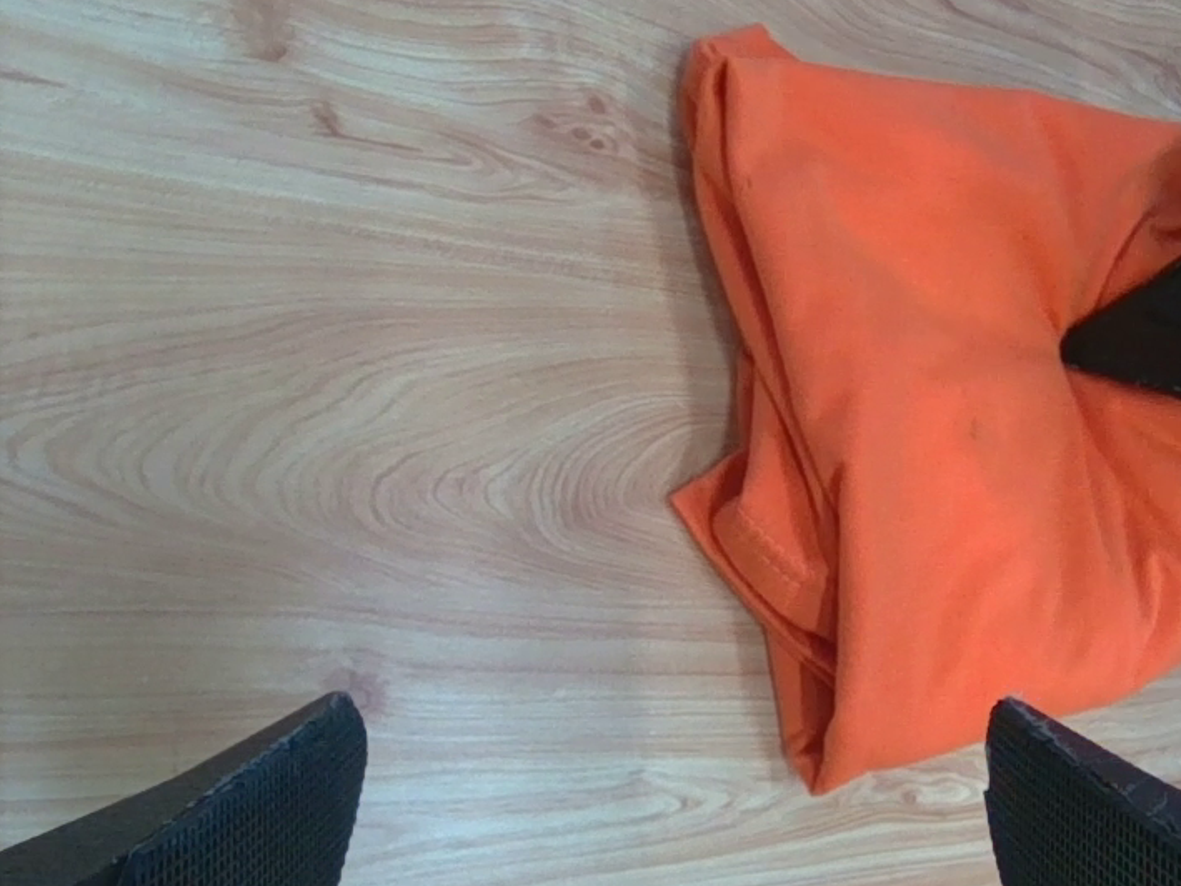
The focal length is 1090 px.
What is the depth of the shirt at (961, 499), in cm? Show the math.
Physical size ≈ 21.5 cm
Edge pixels: (957, 748), (970, 87)
Size in the image = √((970 − 957)² + (748 − 87)²) = 661 px
Depth = focal length × physical size / size in the image = 1090 × 21.5 / 661 = 35.5 cm
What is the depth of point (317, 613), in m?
0.26
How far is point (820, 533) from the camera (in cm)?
31.4
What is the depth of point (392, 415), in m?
0.27
